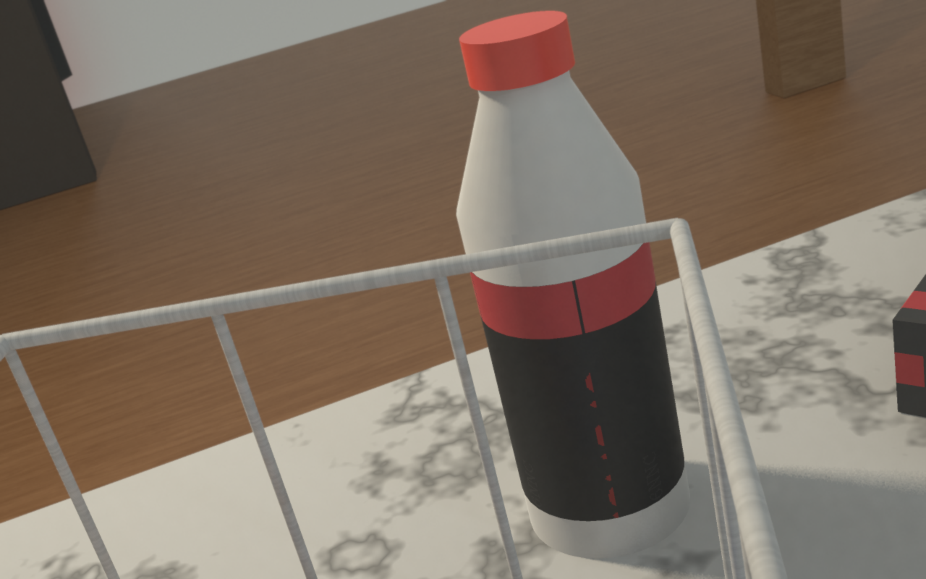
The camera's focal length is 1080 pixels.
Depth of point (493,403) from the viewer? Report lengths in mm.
439 mm
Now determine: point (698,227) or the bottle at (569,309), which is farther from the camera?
Point (698,227)
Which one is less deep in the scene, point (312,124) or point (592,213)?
Point (592,213)
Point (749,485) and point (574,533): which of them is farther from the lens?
Point (574,533)
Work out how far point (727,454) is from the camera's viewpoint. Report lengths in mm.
172 mm
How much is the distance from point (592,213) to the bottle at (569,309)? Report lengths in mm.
28 mm
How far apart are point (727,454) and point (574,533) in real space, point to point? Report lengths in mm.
176 mm
